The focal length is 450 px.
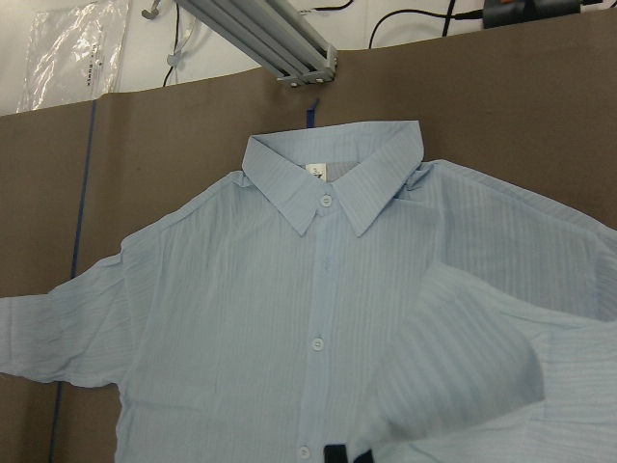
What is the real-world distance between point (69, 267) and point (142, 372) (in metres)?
0.222

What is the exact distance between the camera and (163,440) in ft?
1.777

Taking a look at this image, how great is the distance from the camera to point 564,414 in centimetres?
30.2

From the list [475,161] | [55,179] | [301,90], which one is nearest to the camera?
[475,161]

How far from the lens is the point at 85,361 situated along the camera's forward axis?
2.071ft

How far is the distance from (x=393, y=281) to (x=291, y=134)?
0.201m

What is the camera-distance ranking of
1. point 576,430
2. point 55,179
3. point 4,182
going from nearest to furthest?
point 576,430 → point 55,179 → point 4,182

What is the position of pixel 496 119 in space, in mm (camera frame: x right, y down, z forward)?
(167, -99, 398)

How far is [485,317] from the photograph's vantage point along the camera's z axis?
9.04 inches

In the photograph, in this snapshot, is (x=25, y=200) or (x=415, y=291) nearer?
(x=415, y=291)

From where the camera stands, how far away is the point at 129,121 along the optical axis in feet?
2.129

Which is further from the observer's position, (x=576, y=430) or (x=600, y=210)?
(x=600, y=210)

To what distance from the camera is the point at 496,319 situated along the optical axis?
23.2 cm

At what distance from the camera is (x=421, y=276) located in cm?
41.1

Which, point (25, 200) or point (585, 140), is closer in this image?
point (585, 140)

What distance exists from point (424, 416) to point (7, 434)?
30.41 inches

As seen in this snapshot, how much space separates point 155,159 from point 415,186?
1.208ft

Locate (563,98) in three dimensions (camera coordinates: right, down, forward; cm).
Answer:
(21.3, -11.0, 37.3)

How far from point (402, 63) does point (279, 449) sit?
41.3 centimetres

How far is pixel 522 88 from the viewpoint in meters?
0.390

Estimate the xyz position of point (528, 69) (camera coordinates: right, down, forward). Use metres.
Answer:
(0.191, -0.140, 0.389)

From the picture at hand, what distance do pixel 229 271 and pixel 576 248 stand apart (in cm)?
34.9

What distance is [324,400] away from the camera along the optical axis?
442mm
